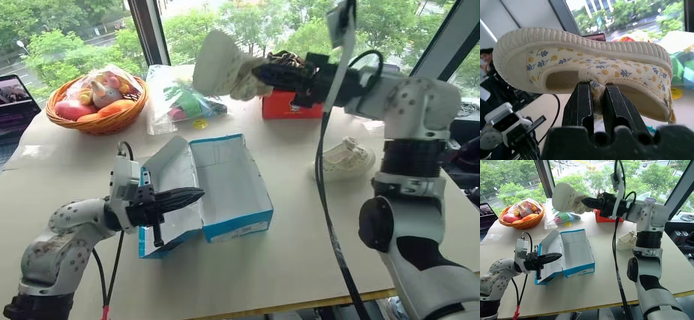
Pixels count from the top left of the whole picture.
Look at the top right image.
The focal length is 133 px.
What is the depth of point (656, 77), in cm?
11.7
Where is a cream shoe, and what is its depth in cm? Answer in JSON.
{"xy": [580, 63], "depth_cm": 11.1}
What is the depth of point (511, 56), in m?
0.13
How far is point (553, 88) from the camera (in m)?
0.14
